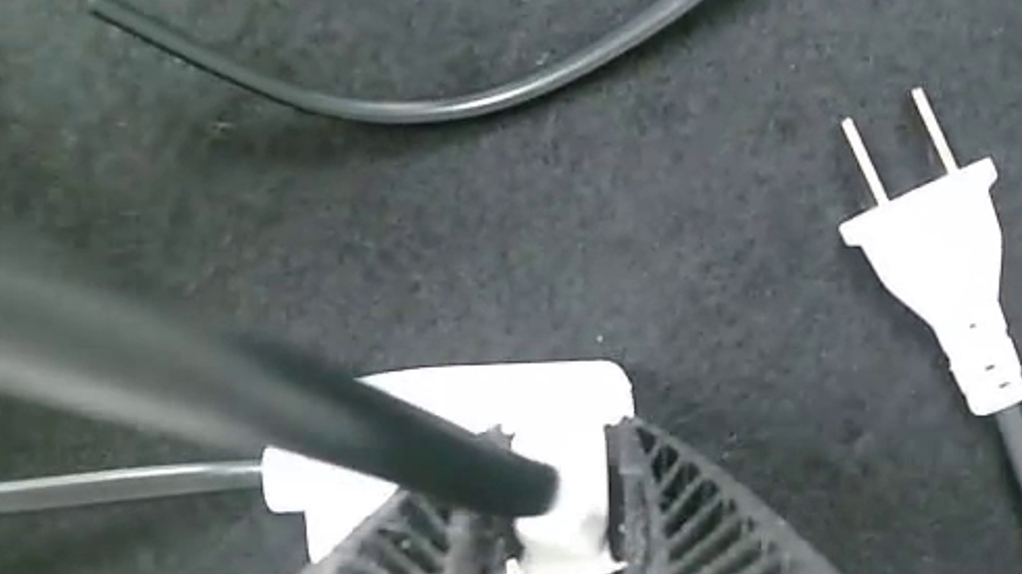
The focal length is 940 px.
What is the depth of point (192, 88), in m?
0.160
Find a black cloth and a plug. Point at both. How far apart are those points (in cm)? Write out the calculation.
Black cloth: at (643, 222), depth ~ 16.0 cm
Plug: at (931, 243), depth ~ 15.6 cm
Offset across the image ~ 4.8 cm
Depth offset = 16.0 - 15.6 = 0.4 cm
Distance = sqrt(offset across the image**2 + depth offset**2) = sqrt(4.8**2 + 0.4**2) = 4.8 cm
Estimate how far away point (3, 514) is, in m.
0.162
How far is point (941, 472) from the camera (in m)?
0.161
